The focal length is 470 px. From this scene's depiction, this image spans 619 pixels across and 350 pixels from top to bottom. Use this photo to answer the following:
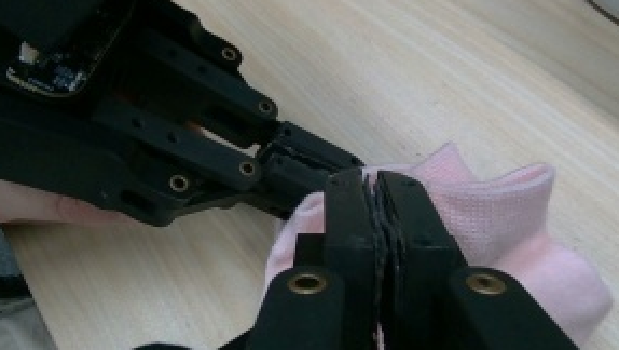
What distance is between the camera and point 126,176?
126 millimetres

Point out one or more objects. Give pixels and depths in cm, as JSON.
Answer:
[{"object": "cloth", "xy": [510, 236], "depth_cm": 13.4}]

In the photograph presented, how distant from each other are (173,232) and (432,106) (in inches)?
4.68

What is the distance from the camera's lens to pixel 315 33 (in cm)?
22.8

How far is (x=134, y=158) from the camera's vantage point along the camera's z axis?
0.415ft

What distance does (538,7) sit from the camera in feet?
0.700

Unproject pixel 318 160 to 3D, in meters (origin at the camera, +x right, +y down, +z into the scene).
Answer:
(0.003, -0.005, 0.158)

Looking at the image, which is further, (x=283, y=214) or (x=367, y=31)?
(x=367, y=31)

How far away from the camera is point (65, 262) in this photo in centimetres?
19.2

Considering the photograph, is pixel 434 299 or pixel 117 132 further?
pixel 117 132

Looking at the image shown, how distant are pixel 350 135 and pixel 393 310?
12.6cm

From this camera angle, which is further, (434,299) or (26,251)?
(26,251)

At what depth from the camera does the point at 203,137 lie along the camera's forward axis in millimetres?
137

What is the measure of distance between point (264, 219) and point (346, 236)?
0.354 ft

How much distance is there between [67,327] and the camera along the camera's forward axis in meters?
0.179

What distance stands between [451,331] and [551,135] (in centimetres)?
14.0

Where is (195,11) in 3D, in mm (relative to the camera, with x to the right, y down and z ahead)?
(-59, -85, 248)

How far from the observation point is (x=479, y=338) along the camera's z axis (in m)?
0.060
